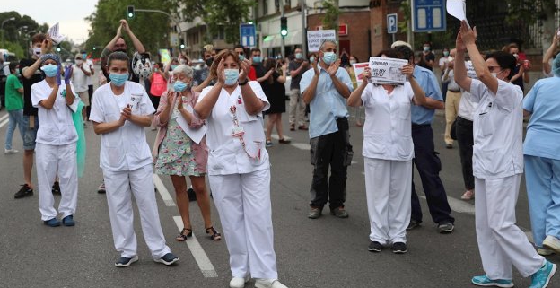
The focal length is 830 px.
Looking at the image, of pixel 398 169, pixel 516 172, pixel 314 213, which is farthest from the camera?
pixel 314 213

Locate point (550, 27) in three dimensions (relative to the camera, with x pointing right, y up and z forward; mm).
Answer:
(6899, 2975, 21216)

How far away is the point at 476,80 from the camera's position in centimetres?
630

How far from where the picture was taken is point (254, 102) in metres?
6.12

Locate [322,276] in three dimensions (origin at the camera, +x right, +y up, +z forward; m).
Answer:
(0.34, -1.06, 6.61)

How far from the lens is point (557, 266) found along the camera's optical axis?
676cm

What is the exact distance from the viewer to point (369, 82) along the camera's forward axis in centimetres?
741

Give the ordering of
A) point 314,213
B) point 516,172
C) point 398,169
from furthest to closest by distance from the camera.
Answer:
point 314,213
point 398,169
point 516,172

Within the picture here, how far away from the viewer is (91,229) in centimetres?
873

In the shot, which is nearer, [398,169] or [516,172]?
[516,172]

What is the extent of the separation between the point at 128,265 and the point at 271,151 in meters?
8.73

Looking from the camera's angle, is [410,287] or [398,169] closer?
[410,287]

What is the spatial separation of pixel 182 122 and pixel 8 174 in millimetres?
6276

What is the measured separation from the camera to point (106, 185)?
7.09 m

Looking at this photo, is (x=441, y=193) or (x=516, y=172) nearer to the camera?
(x=516, y=172)

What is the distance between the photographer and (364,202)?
10.1m

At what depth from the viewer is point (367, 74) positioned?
731cm

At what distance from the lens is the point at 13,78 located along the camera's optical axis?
15954 mm

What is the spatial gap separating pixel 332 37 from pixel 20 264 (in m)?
5.49

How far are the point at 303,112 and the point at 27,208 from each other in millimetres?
10627

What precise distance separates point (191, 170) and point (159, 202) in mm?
2245

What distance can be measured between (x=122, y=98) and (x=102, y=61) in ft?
7.61

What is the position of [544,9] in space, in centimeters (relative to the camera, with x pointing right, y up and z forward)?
(671, 342, 2114)
